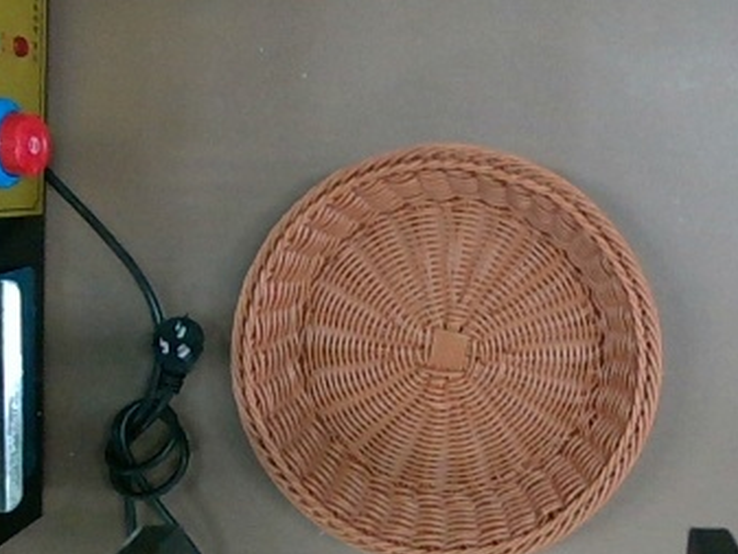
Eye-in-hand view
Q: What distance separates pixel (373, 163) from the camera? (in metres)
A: 0.568 metres.
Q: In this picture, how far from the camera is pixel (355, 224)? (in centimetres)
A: 61.1 centimetres.
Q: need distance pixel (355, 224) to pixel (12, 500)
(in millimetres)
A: 288 millimetres.
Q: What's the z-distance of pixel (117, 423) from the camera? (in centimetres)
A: 65.8 centimetres.
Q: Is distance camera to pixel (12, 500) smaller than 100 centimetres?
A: Yes.
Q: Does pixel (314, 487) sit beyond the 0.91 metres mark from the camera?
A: No.
